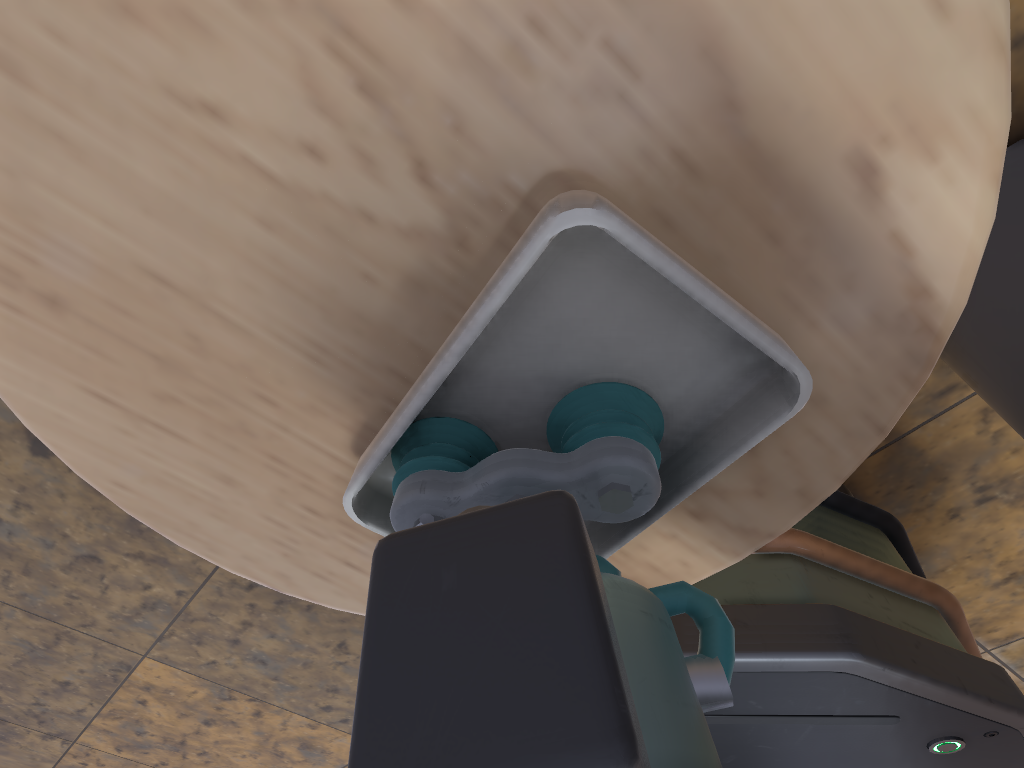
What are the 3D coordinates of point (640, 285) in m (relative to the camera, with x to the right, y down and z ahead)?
(0.031, -0.023, 0.123)

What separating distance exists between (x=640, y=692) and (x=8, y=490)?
832 mm

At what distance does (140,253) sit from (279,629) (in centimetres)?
78.7

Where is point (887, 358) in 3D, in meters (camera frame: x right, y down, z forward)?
(0.097, -0.007, 0.134)

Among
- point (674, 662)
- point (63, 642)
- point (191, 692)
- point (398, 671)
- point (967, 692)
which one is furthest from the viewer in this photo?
point (191, 692)

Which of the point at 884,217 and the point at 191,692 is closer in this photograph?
the point at 884,217

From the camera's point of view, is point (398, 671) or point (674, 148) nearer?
point (398, 671)

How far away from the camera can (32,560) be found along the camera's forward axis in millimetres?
698

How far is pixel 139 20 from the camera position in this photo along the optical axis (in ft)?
0.335

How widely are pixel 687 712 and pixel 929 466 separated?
0.611 metres

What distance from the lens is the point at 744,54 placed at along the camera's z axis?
0.330ft

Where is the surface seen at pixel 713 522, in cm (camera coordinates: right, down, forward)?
(6.7, 4.6, 17.2)

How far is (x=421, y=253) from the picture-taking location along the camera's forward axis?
12.7 cm

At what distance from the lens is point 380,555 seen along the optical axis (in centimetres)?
7.5

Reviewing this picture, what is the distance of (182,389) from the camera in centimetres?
15.3

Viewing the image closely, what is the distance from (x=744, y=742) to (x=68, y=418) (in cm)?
42.0

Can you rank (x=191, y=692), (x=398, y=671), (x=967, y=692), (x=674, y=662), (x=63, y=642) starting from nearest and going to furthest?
(x=398, y=671) → (x=674, y=662) → (x=967, y=692) → (x=63, y=642) → (x=191, y=692)

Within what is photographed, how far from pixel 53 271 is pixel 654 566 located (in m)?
0.199

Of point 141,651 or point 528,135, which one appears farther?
point 141,651

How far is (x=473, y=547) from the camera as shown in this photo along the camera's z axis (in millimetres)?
72

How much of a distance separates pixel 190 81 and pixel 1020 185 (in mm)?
467

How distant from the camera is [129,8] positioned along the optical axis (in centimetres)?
10.1

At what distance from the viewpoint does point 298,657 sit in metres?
0.806
